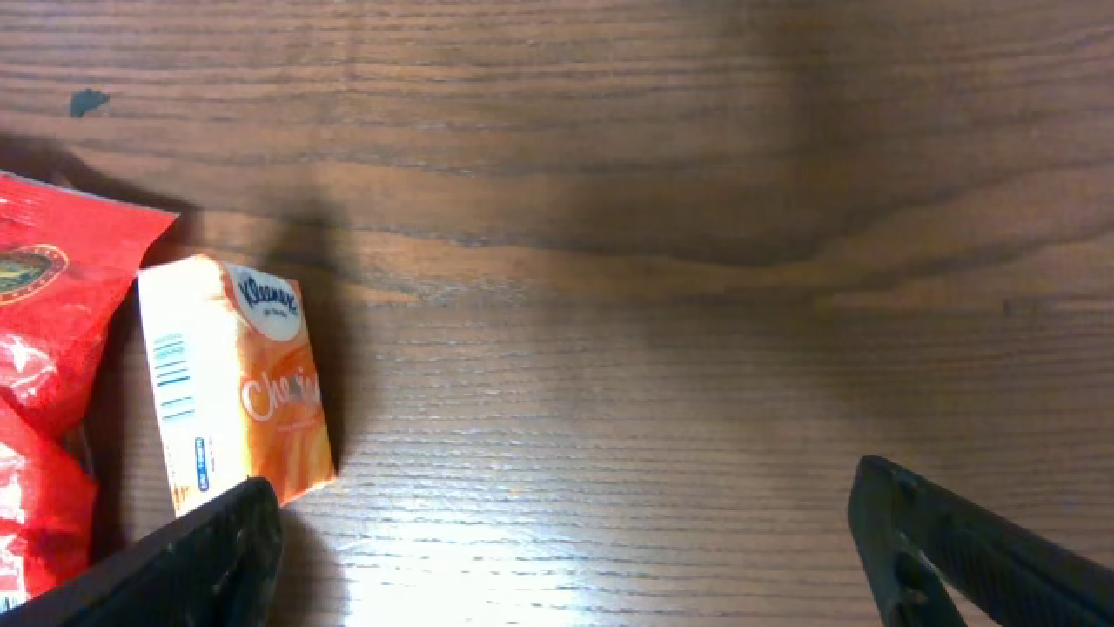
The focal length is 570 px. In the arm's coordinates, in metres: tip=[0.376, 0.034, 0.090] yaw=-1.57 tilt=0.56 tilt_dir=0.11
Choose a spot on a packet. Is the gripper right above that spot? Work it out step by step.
Packet: at (230, 357)
Spot straight below the gripper: (572, 451)
Gap right in the picture ~ -0.092 m
Gap up in the picture ~ 0.029 m
Picture right, in the arm's axes = (cos(yaw), sin(yaw)) = (cos(-1.57), sin(-1.57)) = (0.001, -1.000)
Picture up, in the arm's axes = (-sin(yaw), cos(yaw)) = (1.000, 0.001)
Move = gap right * picture right + gap up * picture up = -0.092 * (0.001, -1.000) + 0.029 * (1.000, 0.001) = (0.029, 0.092) m
Target = tip + move = (0.376, 0.034) + (0.029, 0.092) = (0.405, 0.126) m
Distance to move = sqrt(0.029**2 + 0.092**2) = 0.096 m
Lined up (within 0.02 m)? 0.096 >= 0.02, so no
